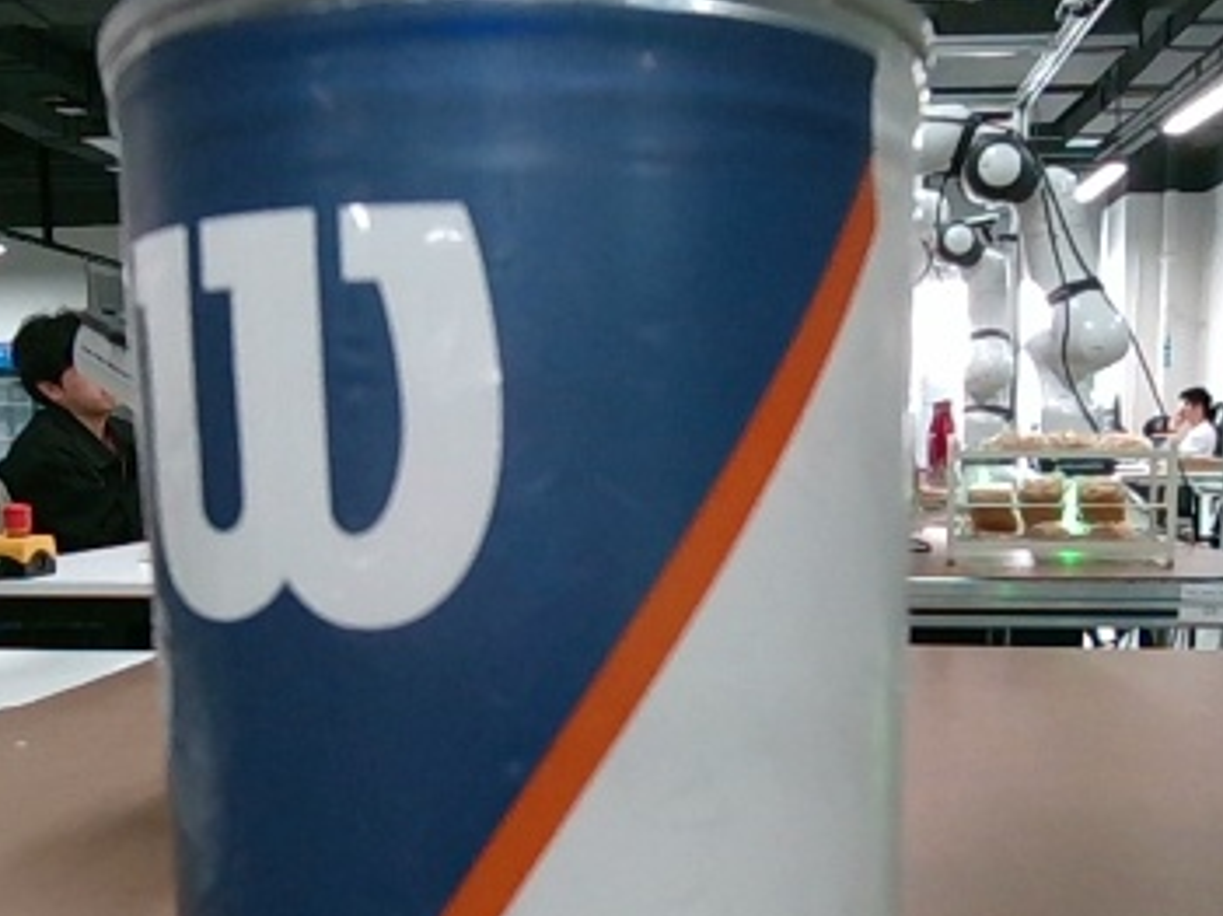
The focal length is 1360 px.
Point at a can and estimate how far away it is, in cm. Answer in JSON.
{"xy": [515, 204], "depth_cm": 8.9}
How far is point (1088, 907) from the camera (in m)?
0.518
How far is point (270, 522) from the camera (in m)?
0.097
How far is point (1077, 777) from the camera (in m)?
0.714
